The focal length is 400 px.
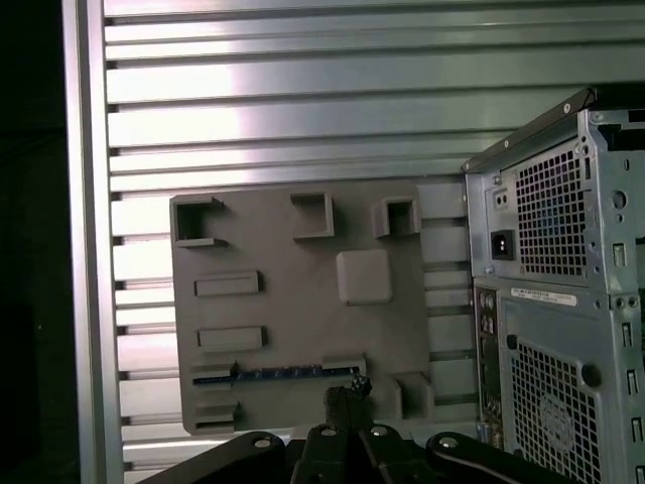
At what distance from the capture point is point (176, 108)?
357mm

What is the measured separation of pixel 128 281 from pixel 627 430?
1.186 ft

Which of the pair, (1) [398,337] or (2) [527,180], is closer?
(2) [527,180]

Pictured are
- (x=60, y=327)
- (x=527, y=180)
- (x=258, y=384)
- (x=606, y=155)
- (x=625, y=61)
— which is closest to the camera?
(x=606, y=155)

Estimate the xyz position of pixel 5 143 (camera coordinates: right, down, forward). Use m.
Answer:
(-0.905, -0.293, 1.125)

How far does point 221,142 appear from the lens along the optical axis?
14.07 inches

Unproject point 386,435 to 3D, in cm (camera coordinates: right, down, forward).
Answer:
(1.8, 5.3, 11.2)

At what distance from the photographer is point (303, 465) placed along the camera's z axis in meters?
0.09

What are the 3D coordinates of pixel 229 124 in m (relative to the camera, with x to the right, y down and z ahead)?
(-0.084, -0.110, 0.358)

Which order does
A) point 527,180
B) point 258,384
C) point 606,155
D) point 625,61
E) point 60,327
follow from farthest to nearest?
1. point 60,327
2. point 625,61
3. point 258,384
4. point 527,180
5. point 606,155

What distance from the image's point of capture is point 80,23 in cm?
35.7

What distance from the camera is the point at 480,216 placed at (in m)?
0.35

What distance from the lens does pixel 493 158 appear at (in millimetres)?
302

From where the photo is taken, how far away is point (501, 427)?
305mm

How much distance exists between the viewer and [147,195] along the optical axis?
0.36m

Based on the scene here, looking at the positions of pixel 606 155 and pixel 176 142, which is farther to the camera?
pixel 176 142

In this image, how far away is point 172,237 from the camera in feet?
1.01

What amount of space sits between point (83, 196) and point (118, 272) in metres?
0.07

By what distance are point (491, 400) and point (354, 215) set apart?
0.19m

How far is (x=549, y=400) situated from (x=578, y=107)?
0.17m

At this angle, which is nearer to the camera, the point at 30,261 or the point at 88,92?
the point at 88,92

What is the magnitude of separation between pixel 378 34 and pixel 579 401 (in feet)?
1.07

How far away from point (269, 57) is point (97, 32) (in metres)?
0.16
